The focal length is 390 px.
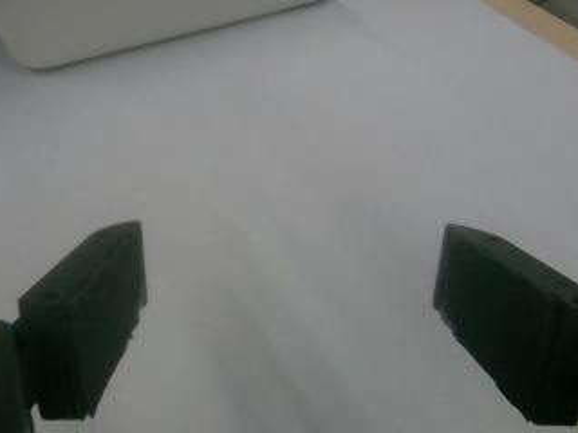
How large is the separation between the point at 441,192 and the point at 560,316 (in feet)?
0.57

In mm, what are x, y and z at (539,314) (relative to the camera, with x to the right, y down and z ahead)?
(43, 17, 72)

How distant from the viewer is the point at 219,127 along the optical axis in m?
0.24

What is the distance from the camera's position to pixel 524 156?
0.847ft

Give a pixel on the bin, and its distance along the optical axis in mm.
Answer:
(143, 27), 257 mm

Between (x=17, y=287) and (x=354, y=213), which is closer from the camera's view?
(x=17, y=287)

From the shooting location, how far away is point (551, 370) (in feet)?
0.23

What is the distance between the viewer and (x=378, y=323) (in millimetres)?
185

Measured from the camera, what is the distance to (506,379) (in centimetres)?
7.9

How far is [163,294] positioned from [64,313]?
0.398ft

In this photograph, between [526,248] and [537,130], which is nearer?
[526,248]

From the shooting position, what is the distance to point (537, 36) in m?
0.34

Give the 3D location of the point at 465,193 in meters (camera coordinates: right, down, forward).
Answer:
(0.100, -0.013, 0.235)

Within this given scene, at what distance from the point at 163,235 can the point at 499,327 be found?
15.5 centimetres

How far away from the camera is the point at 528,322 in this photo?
0.243 feet

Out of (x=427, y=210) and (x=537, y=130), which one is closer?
(x=427, y=210)

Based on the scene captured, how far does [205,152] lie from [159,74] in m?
0.08

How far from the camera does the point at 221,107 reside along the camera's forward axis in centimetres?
24.9
